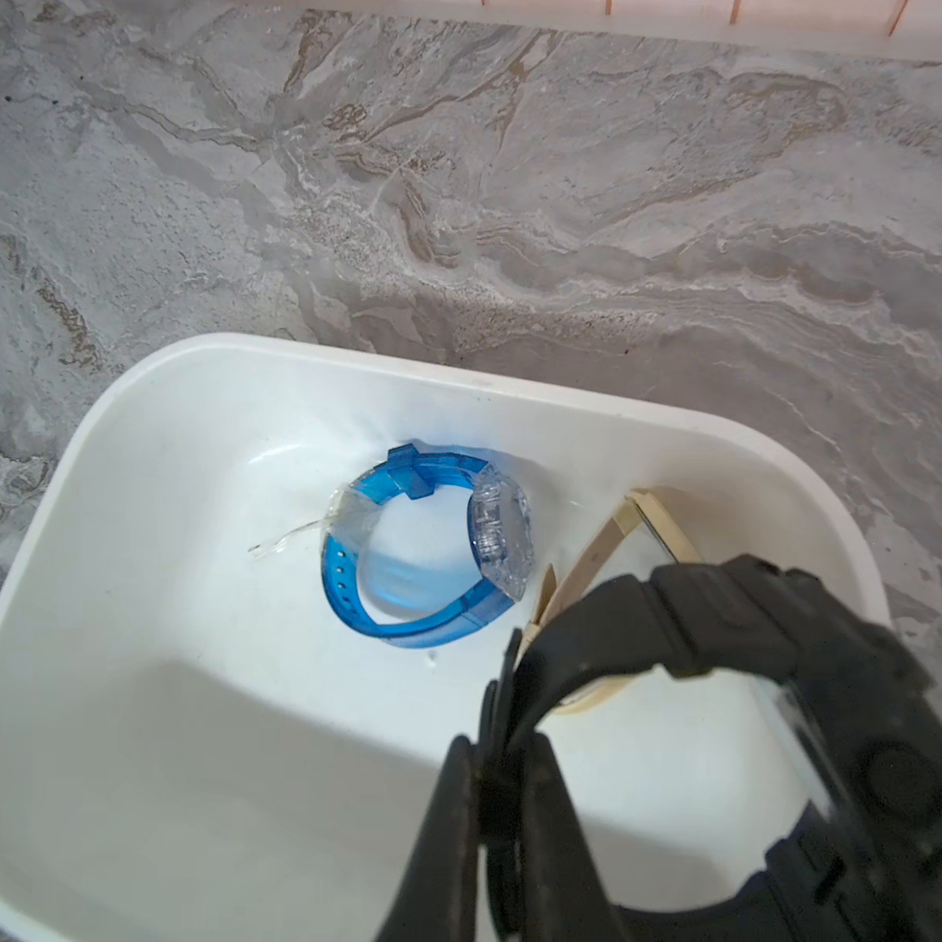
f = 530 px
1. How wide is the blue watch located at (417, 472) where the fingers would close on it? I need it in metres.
About 0.08 metres
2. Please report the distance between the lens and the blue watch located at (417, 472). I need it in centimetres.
About 20 centimetres
